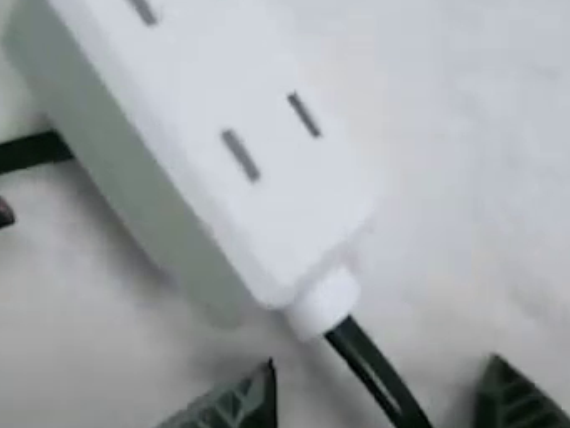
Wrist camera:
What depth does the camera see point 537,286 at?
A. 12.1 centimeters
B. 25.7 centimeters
A.
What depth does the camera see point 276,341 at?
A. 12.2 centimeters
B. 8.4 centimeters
A.
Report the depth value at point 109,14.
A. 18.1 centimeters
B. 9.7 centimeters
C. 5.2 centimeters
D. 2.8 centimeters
B.
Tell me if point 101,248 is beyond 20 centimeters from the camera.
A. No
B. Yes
A.
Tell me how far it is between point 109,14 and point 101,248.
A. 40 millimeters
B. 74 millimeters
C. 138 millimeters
A.
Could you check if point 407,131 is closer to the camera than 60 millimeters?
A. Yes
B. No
B.
